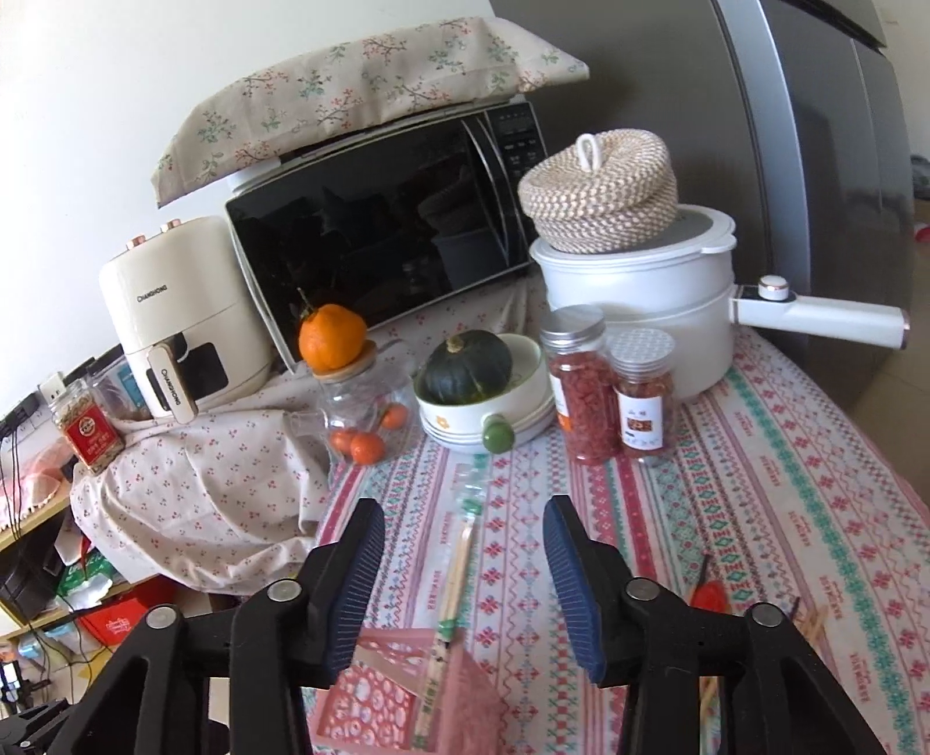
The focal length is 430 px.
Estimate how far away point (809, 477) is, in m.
0.292
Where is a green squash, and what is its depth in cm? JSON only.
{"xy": [469, 368], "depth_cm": 45.4}
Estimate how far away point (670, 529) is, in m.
0.317
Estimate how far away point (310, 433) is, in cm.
60.1
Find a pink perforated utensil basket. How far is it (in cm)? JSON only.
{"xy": [366, 714], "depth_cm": 19.2}
